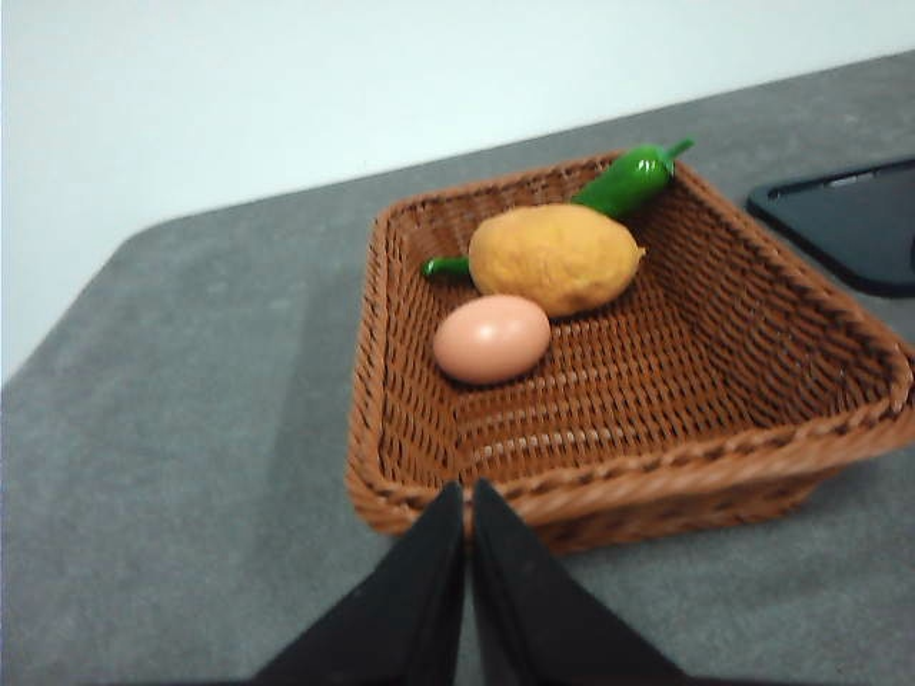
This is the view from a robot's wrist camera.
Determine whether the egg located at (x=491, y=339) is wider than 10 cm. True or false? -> False.
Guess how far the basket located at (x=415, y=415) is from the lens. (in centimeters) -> Roughly 28 cm from the viewpoint.
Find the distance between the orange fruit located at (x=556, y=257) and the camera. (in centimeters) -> Looks like 33 cm.
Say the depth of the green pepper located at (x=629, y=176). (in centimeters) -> Estimated at 38 cm.
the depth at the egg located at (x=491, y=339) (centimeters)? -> Maybe 31 cm.
